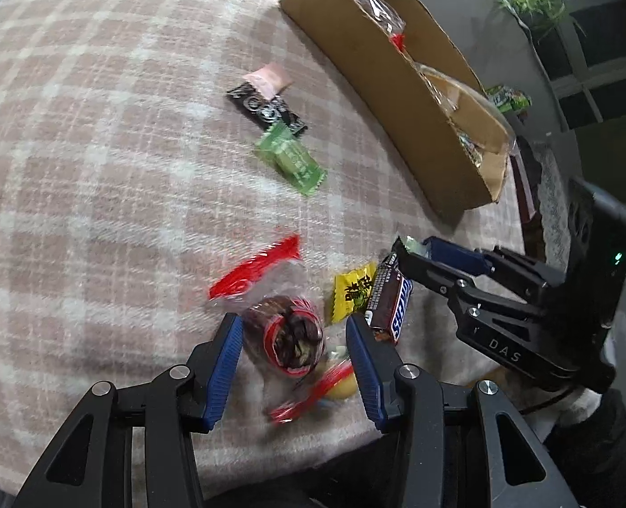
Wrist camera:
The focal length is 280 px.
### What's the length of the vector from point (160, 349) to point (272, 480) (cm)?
11.1 cm.

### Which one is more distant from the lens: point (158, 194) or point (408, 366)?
Point (158, 194).

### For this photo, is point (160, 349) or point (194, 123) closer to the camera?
Point (160, 349).

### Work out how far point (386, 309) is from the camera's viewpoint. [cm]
16.2 cm.

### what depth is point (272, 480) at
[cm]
12.9 cm.

